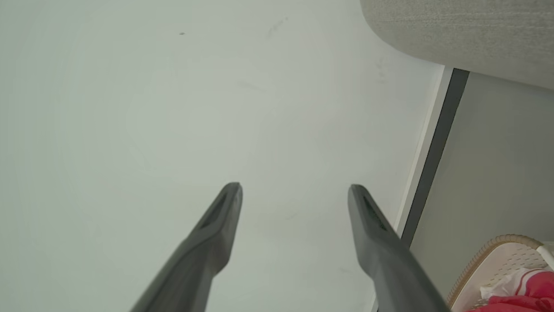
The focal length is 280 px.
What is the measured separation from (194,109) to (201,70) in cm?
8.1

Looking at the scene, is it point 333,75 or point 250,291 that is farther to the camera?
point 250,291

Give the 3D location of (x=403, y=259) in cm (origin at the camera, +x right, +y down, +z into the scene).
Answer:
(3.4, 2.8, 7.0)

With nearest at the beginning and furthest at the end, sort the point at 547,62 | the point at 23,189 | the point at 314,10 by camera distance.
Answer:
the point at 547,62
the point at 314,10
the point at 23,189

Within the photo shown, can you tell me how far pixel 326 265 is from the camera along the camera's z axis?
78.9 centimetres

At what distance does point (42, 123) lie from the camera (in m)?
0.553

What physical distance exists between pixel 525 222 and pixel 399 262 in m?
0.561

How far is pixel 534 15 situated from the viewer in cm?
14.3

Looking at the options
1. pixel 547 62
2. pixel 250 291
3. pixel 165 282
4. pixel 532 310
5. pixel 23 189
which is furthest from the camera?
pixel 250 291

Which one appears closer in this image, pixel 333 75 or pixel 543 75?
pixel 543 75

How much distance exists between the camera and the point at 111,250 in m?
0.691

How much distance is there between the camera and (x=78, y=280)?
719mm

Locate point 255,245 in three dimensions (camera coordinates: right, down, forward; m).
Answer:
(-0.060, 0.242, 0.731)

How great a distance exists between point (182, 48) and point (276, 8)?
0.188 m

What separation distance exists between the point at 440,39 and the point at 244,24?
0.370m

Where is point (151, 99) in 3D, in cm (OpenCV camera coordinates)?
(-24.7, -10.9, 55.8)

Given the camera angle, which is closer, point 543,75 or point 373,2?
point 543,75

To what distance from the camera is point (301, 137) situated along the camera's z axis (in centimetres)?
61.7

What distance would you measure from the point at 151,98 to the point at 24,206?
0.393 m

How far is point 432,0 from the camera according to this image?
0.223 metres

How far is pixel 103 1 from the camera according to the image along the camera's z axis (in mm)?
485

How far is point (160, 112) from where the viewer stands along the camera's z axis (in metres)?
0.569

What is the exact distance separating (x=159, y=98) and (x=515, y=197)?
2.322 feet
